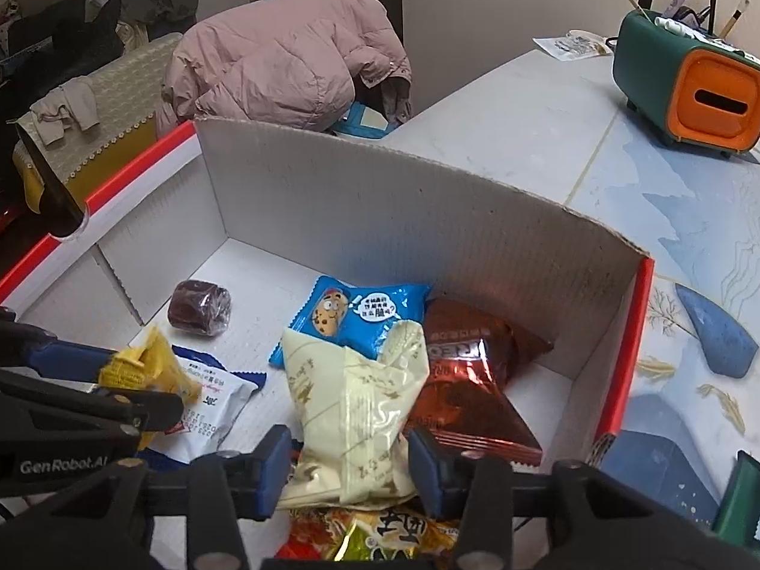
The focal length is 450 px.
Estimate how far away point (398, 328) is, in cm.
18.9
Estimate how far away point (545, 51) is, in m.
0.575
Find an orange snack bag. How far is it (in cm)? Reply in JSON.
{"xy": [377, 534], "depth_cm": 14.9}
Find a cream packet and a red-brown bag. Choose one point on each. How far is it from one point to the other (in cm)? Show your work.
Cream packet: at (353, 403), depth: about 15.5 cm
Red-brown bag: at (469, 379), depth: about 18.6 cm
Offset across the image: about 5.0 cm
Depth offset = 18.6 - 15.5 = 3.1 cm
Distance = sqrt(offset across the image^2 + depth offset^2) = sqrt(5.0^2 + 3.1^2) = 5.9 cm
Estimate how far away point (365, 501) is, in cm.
15.0
